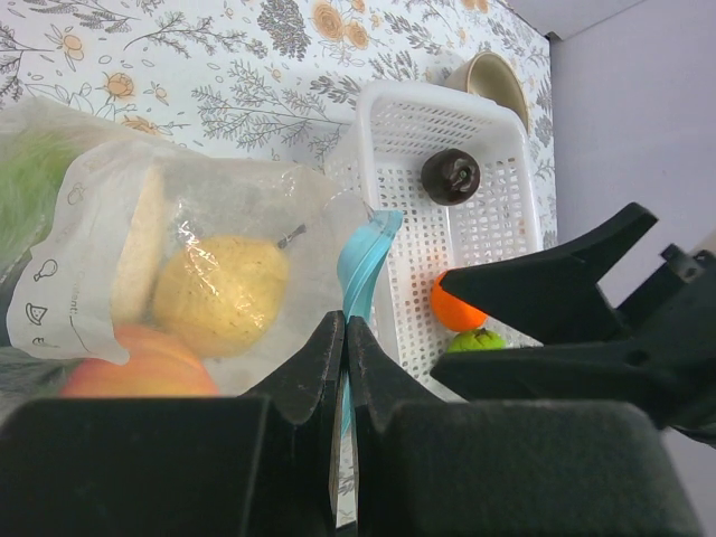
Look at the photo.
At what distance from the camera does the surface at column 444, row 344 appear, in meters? 0.542 m
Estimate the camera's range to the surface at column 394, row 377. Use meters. 0.090 m
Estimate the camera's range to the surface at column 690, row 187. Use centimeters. 66.7 cm
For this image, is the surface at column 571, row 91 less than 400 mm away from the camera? No
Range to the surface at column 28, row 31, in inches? 11.6 in
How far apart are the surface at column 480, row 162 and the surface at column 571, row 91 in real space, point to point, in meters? 0.431 m
